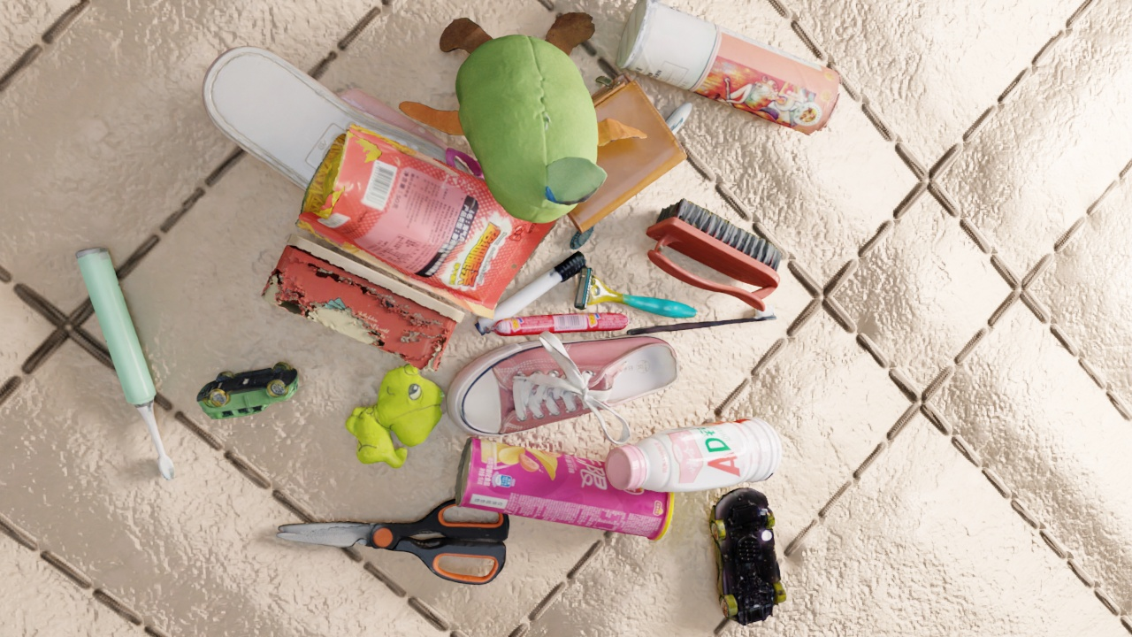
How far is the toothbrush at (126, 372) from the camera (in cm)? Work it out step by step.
Opposite edges: (90, 248), (171, 478)
Physical span across the line of sight ≈ 22.3 cm
Apparent span = sqrt((171 - 90)^2 + (478 - 248)^2) = 244 px
Focal length ≈ 810 px
Distance = focal length * physical span / apparent span = 810 * 22.3 / 244 = 74.0 cm
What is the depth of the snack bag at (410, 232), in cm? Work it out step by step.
Opposite edges: (317, 167), (520, 269)
Physical span across the line of sight ≈ 20.3 cm
Apparent span = sqrt((520 - 317)^2 + (269 - 167)^2) = 227 px
Distance = focal length * physical span / apparent span = 810 * 20.3 / 227 = 72.4 cm
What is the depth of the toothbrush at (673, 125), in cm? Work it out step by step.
Opposite edges: (691, 103), (570, 248)
Physical span across the line of sight ≈ 19.0 cm
Apparent span = sqrt((691 - 570)^2 + (248 - 103)^2) = 189 px
Distance = focal length * physical span / apparent span = 810 * 19.0 / 189 = 81.4 cm
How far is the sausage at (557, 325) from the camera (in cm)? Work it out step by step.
Opposite edges: (488, 327), (629, 319)
Physical span across the line of sight ≈ 14.2 cm
Apparent span = sqrt((629 - 488)^2 + (327 - 319)^2) = 141 px
Distance = focal length * physical span / apparent span = 810 * 14.2 / 141 = 81.6 cm
